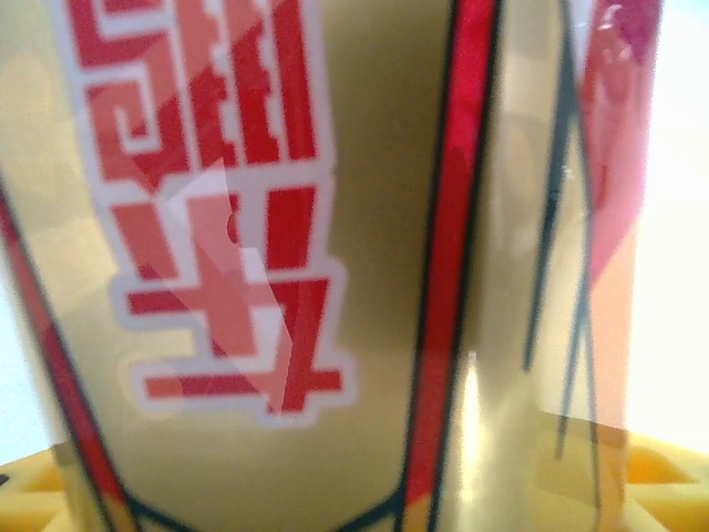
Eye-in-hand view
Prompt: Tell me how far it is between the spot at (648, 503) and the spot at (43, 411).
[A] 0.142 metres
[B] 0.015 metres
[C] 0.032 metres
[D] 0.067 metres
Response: A

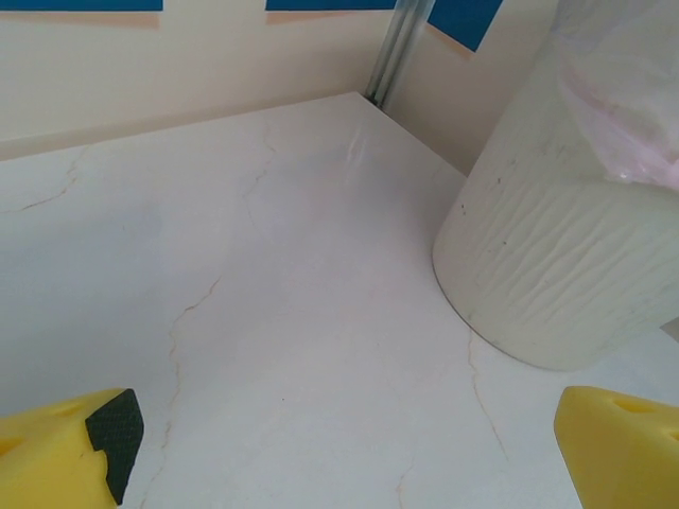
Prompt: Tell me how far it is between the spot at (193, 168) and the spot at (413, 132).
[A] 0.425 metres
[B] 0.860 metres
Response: A

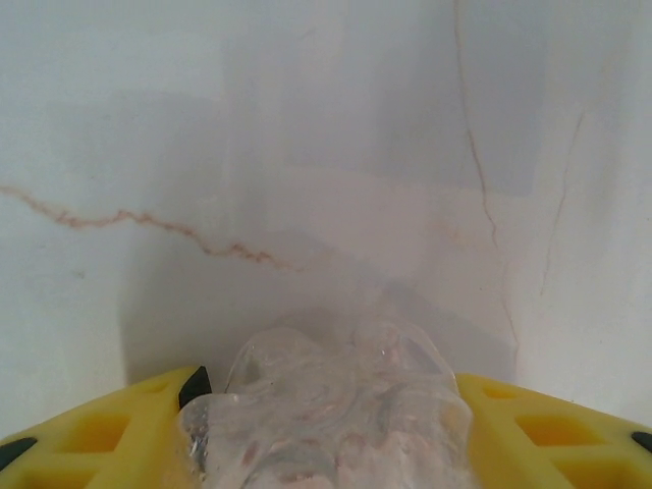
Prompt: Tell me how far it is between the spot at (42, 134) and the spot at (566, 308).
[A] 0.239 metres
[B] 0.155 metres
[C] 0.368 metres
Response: B

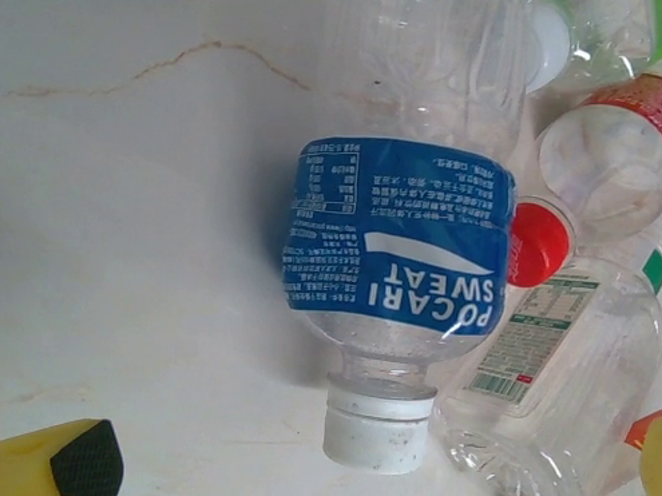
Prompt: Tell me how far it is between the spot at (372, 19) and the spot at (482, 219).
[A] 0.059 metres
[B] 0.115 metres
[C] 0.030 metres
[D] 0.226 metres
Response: A

